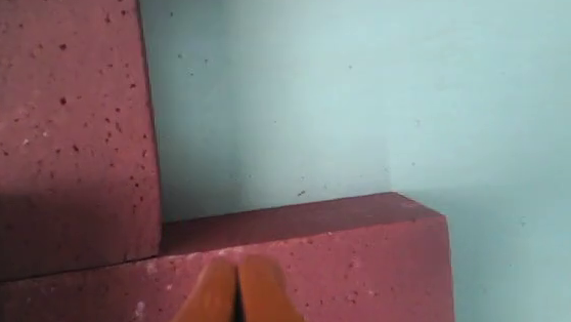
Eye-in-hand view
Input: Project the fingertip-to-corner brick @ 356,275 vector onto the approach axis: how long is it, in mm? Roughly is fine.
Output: 71 millimetres
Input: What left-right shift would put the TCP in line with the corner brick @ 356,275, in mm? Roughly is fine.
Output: 46 millimetres to the right
